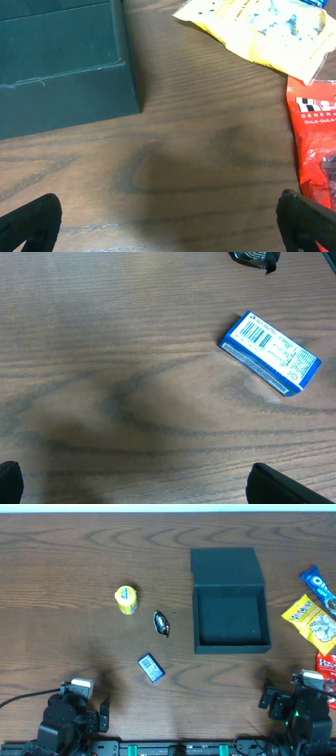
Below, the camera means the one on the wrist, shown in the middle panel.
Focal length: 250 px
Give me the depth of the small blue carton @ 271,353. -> Roughly 205 millimeters
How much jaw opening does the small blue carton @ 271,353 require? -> Roughly 40 millimeters
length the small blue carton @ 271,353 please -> Roughly 76 millimeters
